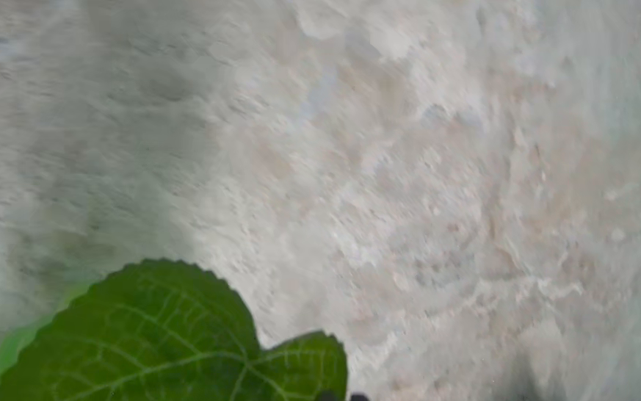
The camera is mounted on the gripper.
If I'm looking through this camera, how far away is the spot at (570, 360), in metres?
0.468 m.
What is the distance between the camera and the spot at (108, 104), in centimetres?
17.3 cm.
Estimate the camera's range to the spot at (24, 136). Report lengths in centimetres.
16.0 cm.
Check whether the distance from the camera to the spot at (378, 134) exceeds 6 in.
Yes.
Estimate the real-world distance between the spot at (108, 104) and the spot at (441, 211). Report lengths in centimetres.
20.0 cm.
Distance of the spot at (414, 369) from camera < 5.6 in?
No.
